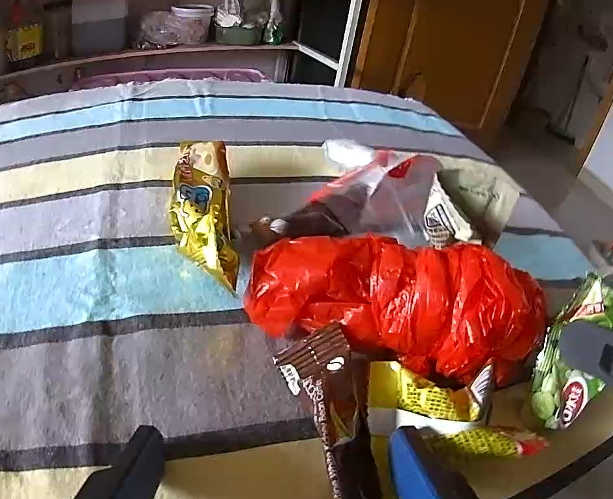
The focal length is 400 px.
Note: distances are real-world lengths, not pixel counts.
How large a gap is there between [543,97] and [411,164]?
11.291 ft

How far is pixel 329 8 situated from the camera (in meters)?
1.093

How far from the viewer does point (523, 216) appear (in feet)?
0.921

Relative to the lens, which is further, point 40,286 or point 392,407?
point 40,286

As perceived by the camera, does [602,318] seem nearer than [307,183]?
Yes

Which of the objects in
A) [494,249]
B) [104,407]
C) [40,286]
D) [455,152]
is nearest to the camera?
[104,407]

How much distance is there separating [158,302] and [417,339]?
0.100 meters

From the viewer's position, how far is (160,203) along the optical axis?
8.03 inches

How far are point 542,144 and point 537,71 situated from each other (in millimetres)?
627

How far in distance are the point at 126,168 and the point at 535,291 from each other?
0.741 feet

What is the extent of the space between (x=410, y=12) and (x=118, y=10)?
0.831 metres

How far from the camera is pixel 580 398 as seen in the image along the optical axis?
12.1 centimetres

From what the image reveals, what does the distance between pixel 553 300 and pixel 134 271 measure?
228 millimetres

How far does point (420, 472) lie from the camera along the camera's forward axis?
85 millimetres

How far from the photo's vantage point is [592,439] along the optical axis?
137mm

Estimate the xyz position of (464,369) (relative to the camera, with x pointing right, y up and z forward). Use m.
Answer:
(0.054, -0.038, 0.123)

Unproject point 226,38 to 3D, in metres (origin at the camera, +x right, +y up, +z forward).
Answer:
(-0.219, 0.640, 1.068)

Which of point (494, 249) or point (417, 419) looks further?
point (494, 249)

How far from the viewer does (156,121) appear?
0.287 m

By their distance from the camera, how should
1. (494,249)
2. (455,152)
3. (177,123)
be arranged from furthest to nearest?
(455,152) → (177,123) → (494,249)

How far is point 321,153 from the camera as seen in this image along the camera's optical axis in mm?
282

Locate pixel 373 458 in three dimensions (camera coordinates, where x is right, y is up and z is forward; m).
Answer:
(0.021, -0.060, 0.104)

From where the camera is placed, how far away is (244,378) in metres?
0.133
